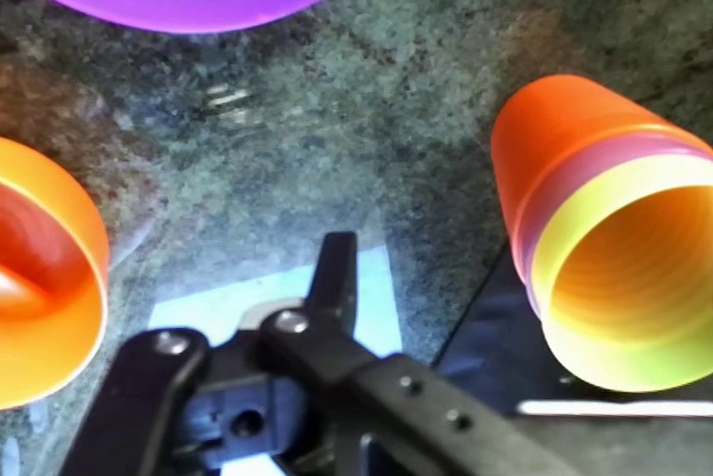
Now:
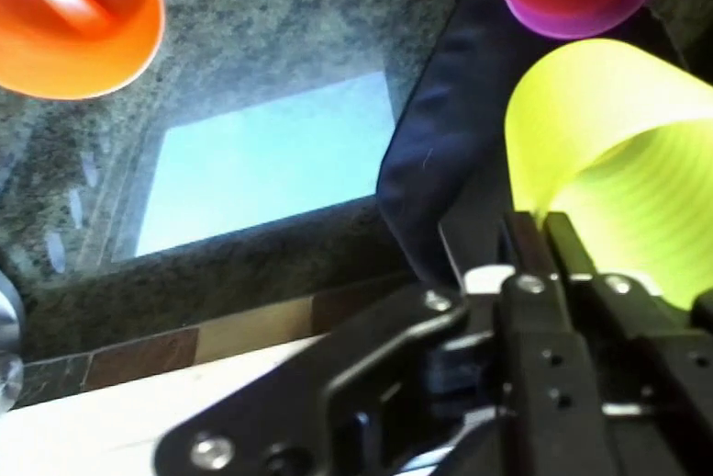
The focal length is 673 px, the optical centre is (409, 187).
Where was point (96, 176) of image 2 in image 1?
[18, 473]
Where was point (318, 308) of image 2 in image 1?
out of view
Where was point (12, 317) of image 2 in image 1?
out of view
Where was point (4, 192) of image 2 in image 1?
out of view
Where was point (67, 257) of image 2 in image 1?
out of view
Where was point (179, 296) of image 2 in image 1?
out of view
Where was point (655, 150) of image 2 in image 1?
out of view
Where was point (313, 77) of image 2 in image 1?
hidden
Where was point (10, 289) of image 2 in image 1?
out of view
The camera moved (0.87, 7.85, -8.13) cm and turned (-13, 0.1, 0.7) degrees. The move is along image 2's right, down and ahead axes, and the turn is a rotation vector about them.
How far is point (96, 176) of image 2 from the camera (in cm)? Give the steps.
In image 1: (18, 473)
Lens distortion: small
Corrected for the turn = (18, 473) rotated by (13, -0.1, -0.7) degrees = (45, 310)
Disparity in y = 310 - 176 = 134 px
Pixels from centre = 310 - 187 = 123 px
Depth = (focal length * move down - pixels from centre * move ahead) / disparity = (673 * 7.85 - 123 * (-8.13)) / 134 = (5283.05 - (-999.99)) / 134 = 6283.04 / 134 = 46.9 cm
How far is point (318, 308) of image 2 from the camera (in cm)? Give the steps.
In image 1: out of view, so can't triangulate
Depth: about 57.4 cm
